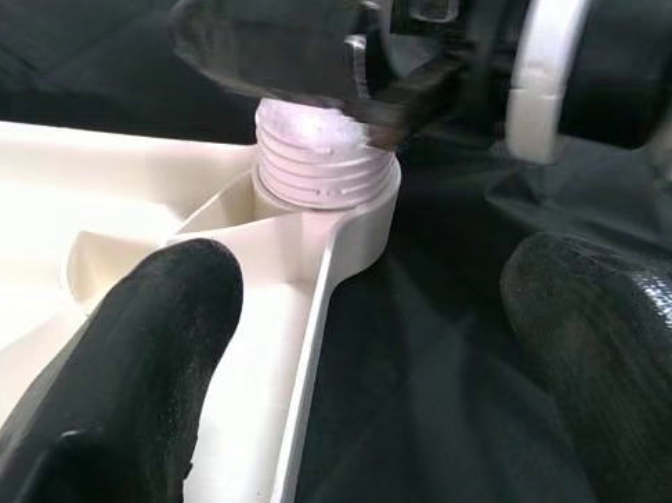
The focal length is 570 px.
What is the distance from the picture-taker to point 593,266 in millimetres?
79

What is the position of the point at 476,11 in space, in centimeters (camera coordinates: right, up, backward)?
(3.2, 5.4, -12.6)

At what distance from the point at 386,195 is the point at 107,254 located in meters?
0.10

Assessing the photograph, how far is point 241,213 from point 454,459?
0.359 ft

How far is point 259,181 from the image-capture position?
196 mm

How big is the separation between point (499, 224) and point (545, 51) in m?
0.13

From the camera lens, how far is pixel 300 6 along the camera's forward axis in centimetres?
12.5

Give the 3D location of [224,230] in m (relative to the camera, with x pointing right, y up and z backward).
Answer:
(-0.036, 0.007, -0.183)

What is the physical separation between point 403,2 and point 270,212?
86 mm

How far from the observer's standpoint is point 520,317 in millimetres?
96

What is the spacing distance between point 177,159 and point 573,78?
0.14 m

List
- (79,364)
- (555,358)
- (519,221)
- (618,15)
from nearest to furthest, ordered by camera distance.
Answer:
1. (79,364)
2. (555,358)
3. (618,15)
4. (519,221)

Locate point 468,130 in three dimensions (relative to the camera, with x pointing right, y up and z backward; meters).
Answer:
(0.034, 0.032, -0.147)

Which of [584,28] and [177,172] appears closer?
[584,28]

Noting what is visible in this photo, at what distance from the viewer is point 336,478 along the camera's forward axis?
6.65 inches

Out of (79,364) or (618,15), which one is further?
(618,15)

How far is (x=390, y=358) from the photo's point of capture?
0.654 feet

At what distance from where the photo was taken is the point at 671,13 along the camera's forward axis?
4.46 inches

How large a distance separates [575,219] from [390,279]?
0.09 meters

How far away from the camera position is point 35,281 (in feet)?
0.64

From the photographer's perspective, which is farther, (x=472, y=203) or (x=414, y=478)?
(x=472, y=203)

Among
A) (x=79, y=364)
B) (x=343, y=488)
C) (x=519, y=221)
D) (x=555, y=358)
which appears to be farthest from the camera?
(x=519, y=221)

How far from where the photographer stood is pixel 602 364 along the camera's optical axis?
7.2 centimetres
